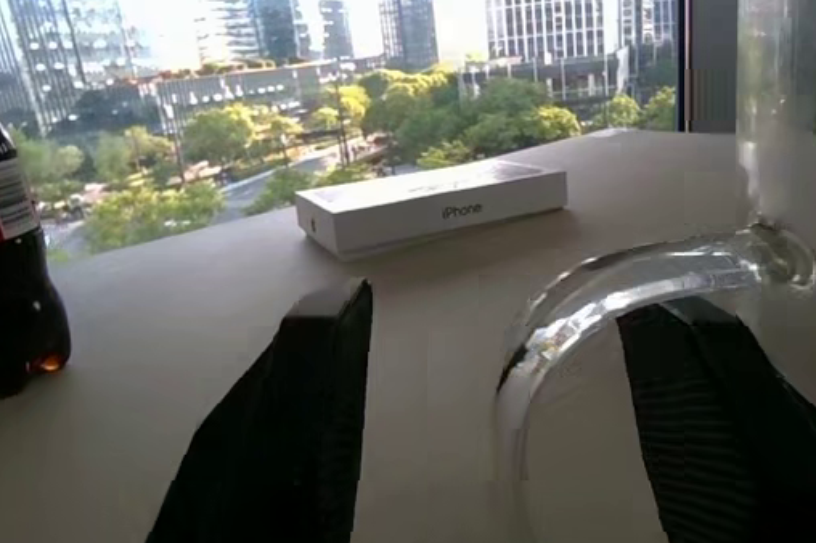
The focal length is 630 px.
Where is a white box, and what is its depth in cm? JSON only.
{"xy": [360, 217], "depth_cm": 38.3}
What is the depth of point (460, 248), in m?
0.399
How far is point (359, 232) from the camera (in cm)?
38.5
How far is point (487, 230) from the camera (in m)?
0.423
